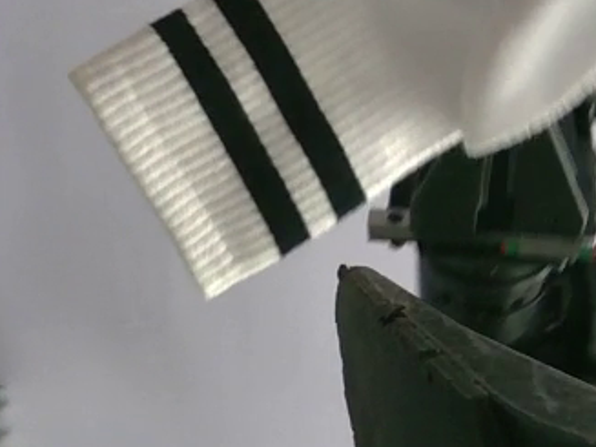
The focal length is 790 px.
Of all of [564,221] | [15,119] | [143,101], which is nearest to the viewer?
[143,101]

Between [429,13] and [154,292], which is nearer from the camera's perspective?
[429,13]

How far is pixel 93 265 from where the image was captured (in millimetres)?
764

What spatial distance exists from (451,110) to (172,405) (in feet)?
2.092

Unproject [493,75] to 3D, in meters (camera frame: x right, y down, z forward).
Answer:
(0.043, -0.034, 0.186)

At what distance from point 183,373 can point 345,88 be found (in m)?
0.623

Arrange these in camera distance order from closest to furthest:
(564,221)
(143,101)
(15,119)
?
(143,101) → (564,221) → (15,119)

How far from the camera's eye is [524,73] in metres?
0.186

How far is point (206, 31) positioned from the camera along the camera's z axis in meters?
0.190

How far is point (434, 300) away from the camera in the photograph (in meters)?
0.360

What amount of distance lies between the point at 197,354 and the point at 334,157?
2.011 feet

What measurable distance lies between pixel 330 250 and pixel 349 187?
0.594 meters

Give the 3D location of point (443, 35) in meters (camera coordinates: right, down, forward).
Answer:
(0.034, -0.045, 0.194)

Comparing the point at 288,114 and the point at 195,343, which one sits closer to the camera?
the point at 288,114

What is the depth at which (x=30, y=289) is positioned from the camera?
75.9 centimetres

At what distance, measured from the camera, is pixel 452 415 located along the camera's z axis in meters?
0.093

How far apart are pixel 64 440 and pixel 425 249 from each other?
57.9 cm

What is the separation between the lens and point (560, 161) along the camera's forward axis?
10.12 inches

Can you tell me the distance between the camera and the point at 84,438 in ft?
2.534

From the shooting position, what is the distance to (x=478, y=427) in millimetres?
86

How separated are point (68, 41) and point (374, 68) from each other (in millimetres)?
623

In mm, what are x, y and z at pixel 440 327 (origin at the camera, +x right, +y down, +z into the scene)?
(19, 14, 114)

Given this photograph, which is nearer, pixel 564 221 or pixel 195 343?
pixel 564 221
